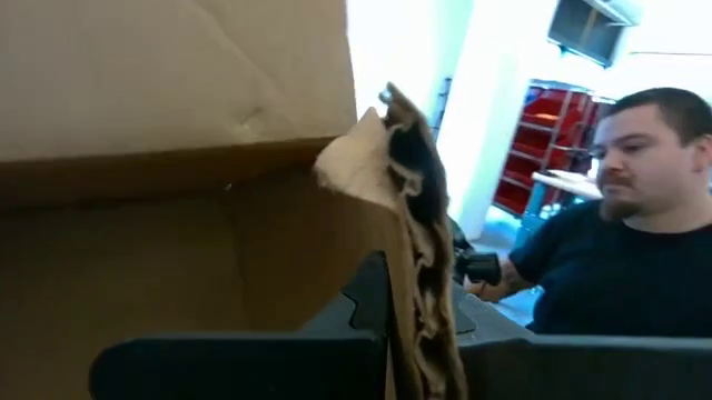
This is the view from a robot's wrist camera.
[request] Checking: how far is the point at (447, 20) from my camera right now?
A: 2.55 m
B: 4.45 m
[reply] A
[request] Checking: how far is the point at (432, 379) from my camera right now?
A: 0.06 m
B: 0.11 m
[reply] A
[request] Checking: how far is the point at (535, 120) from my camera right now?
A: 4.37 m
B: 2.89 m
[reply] B
